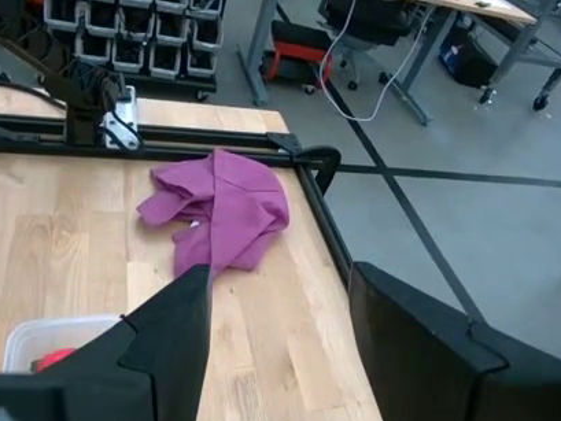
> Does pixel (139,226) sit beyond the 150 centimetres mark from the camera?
Nope
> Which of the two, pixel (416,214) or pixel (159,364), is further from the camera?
Pixel (416,214)
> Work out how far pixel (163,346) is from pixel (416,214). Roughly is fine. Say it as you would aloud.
Two hundred thirty-five centimetres
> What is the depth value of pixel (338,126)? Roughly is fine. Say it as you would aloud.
Two hundred seventy-three centimetres
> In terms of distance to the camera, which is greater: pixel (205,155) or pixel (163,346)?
Pixel (205,155)
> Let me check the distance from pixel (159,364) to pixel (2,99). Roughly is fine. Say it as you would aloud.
Eighty-two centimetres
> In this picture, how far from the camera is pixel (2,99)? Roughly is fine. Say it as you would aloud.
Seventy centimetres
